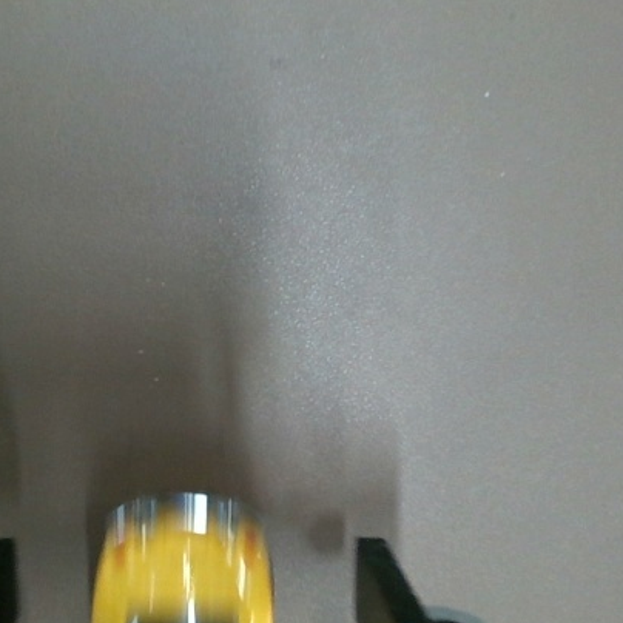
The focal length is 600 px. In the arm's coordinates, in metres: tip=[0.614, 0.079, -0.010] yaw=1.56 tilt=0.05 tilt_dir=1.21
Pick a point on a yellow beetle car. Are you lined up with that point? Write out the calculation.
Yellow beetle car: at (182, 600)
Going straight down, the gripper lands at: (186, 551)
Gap right in the picture: about 0.000 m
Gap up in the picture: about 0.010 m, ignoring height (the point only appears below the landing spot because of the viewpoint)
Picture right, in the arm's axes = (cos(yaw), sin(yaw)) = (cos(1.56), sin(1.56)) = (0.011, 1.000)
Picture up, in the arm's axes = (-sin(yaw), cos(yaw)) = (-1.000, 0.011)
Move = gap right * picture right + gap up * picture up = 0.000 * (0.011, 1.000) + 0.010 * (-1.000, 0.011) = (-0.010, 0.000) m
New position = tip + move = (0.614, 0.079) + (-0.010, 0.000) = (0.604, 0.079) m
Length of the move = sqrt((-0.010)^2 + 0.000^2) = 0.010 m
Lined up (within 0.02 m)? 0.010 < 0.02, so yes
